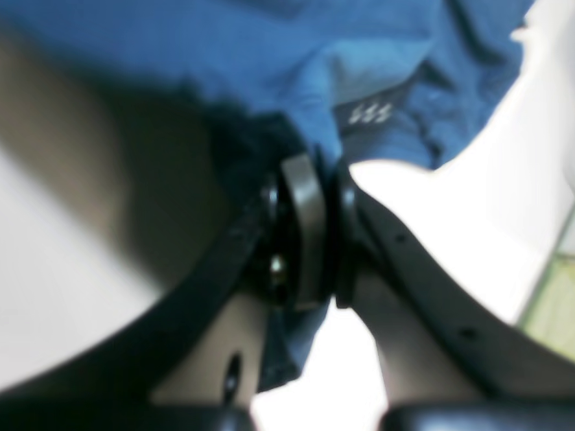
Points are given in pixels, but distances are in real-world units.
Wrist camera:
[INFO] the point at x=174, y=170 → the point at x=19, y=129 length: 7.4 centimetres
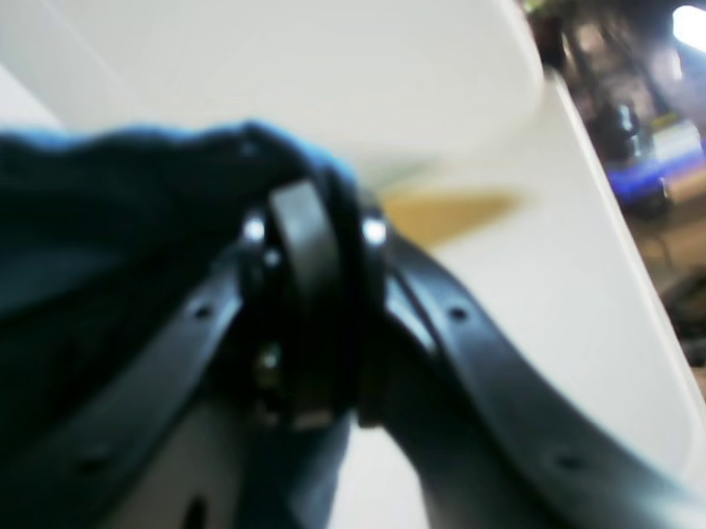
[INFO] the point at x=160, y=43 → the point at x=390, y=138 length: 24.7 centimetres
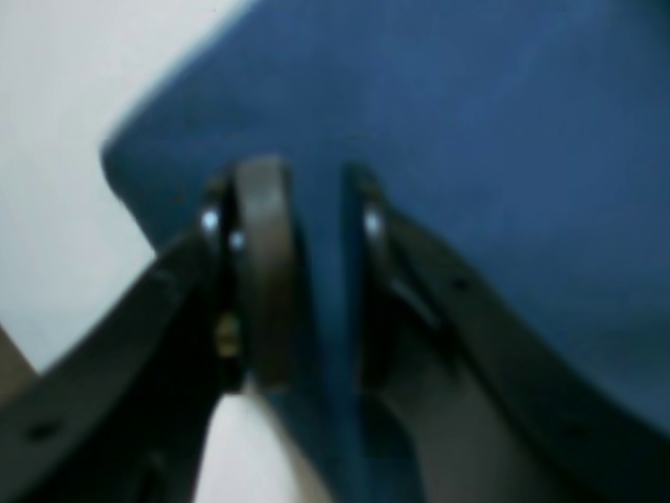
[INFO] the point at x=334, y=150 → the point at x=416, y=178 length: 2.7 centimetres
